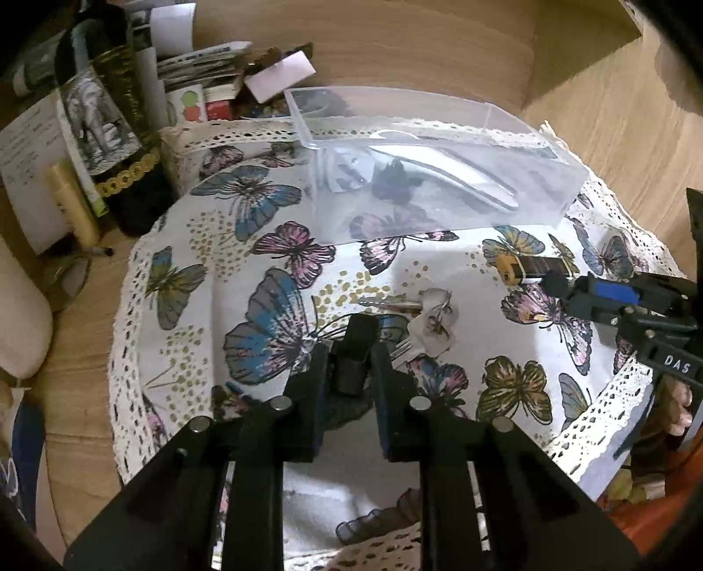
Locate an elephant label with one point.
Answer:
[101,123]

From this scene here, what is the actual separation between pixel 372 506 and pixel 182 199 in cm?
25.0

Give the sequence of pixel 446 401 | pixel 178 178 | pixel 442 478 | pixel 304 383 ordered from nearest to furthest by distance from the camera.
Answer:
pixel 442 478 → pixel 304 383 → pixel 446 401 → pixel 178 178

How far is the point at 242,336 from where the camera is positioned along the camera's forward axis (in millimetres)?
132

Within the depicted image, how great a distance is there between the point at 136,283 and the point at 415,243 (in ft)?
0.657

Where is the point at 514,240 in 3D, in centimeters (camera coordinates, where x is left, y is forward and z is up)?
(-13.8, 19.8, 3.7)

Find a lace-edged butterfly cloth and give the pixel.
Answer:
(281, 246)

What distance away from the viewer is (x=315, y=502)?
8.6 centimetres

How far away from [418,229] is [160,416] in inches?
7.79

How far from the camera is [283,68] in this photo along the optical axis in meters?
0.214

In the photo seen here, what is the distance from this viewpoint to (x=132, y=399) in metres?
0.099

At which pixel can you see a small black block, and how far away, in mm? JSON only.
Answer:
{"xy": [354, 356], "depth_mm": 114}

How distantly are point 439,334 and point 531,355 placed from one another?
6.5 centimetres

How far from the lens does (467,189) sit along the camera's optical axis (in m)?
0.163

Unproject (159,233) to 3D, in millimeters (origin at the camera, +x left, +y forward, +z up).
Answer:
(152, 173, 41)

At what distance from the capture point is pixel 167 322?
0.130 m

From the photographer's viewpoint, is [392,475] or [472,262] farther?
[472,262]

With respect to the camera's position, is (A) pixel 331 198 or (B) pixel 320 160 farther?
(A) pixel 331 198

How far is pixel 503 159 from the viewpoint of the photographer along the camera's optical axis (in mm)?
145

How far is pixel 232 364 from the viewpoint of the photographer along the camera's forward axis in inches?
4.75
